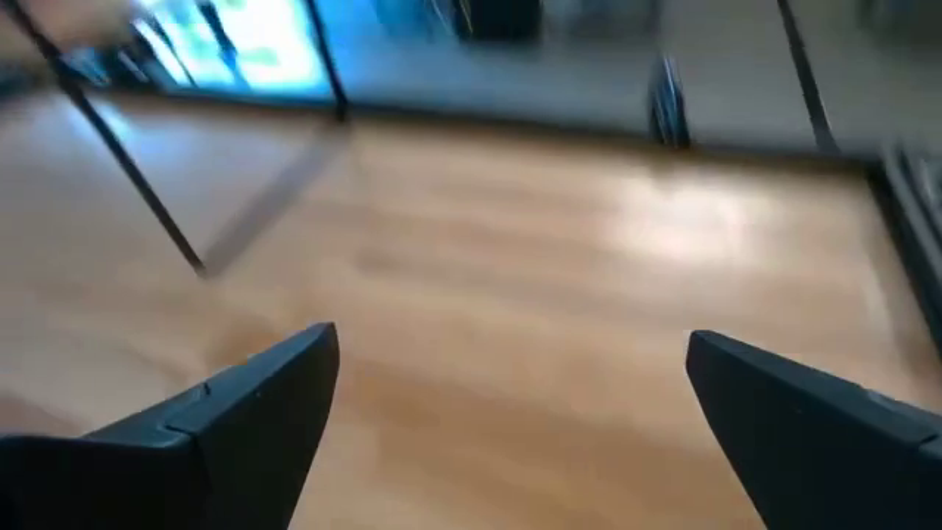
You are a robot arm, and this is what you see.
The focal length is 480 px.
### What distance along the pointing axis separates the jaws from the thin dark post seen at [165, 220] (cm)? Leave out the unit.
18.6

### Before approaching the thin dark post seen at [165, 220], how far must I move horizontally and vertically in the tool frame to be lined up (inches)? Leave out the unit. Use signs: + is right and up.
(-8.0, -0.8)

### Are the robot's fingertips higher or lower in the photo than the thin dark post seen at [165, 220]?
lower

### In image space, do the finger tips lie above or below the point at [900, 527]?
above

